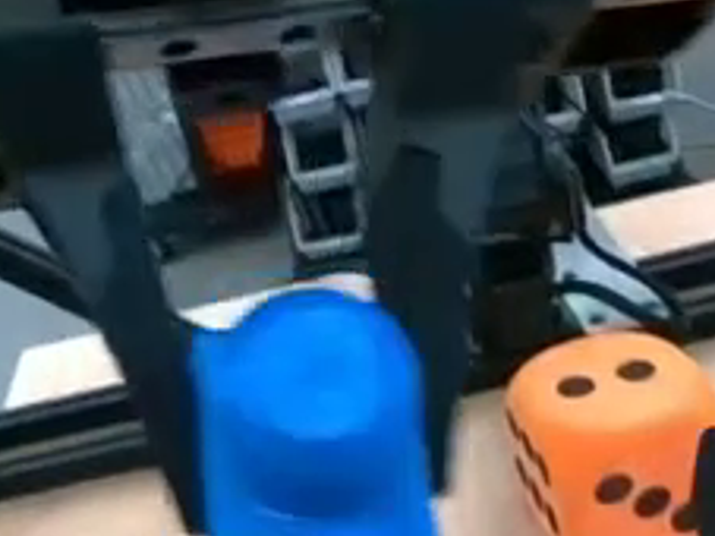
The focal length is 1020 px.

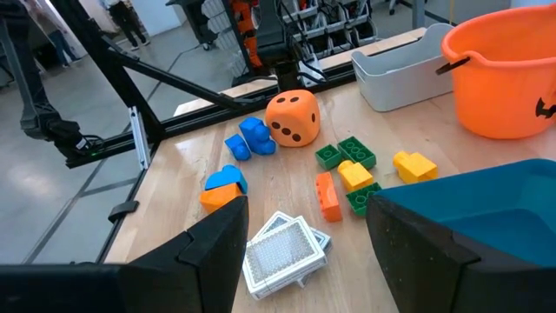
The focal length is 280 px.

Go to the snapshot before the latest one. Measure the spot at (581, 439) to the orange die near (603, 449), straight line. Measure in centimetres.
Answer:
1.0 cm.
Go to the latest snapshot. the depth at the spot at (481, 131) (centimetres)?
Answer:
39.5 cm.
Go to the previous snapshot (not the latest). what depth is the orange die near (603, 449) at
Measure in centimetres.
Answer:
44.5 cm.
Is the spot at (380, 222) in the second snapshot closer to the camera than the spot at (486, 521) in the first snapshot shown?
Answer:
Yes.
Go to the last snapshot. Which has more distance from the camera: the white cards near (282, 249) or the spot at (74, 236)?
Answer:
The spot at (74, 236).
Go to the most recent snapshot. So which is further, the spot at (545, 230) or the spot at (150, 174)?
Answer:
The spot at (150, 174).
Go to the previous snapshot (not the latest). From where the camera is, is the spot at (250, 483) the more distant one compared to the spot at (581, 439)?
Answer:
No.
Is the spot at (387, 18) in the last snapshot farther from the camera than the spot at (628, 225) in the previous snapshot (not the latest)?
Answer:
Yes.
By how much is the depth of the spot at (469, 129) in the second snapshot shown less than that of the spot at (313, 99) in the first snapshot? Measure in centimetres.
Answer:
177.4 cm.
